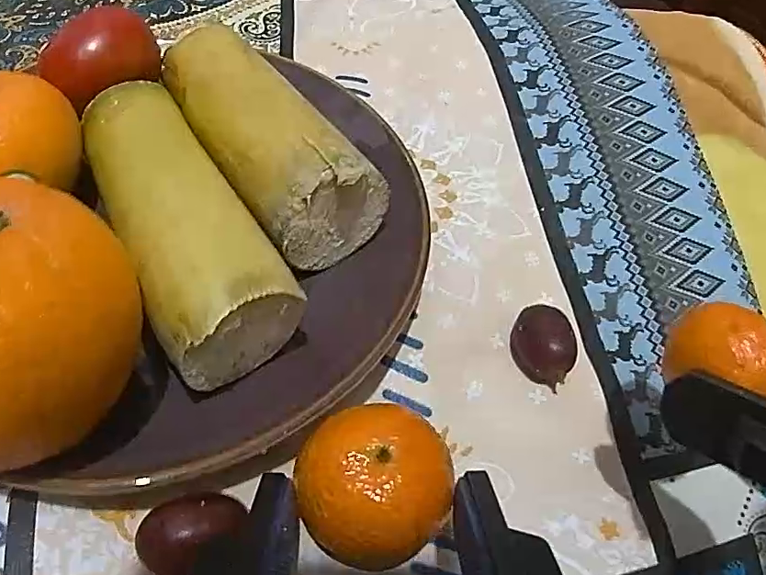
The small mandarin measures 3.6 cm across.
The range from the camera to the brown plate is 16.3 cm.
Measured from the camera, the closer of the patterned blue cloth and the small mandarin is the small mandarin.
